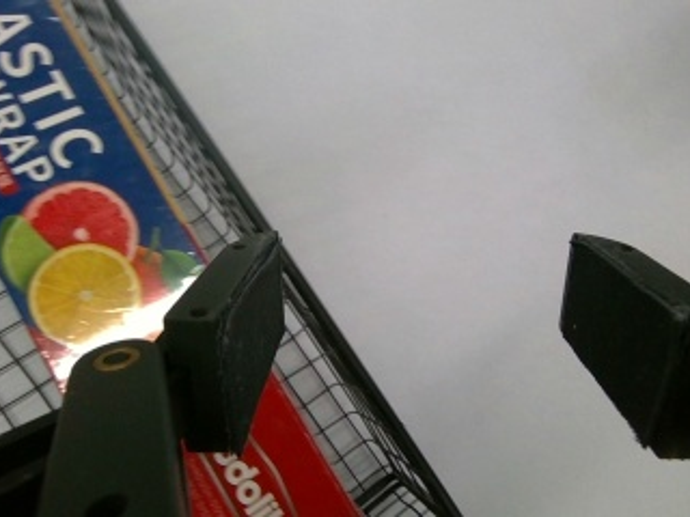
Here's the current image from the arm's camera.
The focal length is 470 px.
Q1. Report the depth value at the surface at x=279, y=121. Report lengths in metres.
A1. about 0.226 m

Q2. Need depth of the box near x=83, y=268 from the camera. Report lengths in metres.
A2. about 0.142 m

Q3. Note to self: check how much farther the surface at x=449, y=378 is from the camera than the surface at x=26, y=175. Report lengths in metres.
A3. about 0.062 m

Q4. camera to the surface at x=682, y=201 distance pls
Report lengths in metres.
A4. about 0.242 m

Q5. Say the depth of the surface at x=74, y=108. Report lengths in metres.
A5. about 0.153 m

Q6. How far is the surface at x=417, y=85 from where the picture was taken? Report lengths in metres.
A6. about 0.238 m

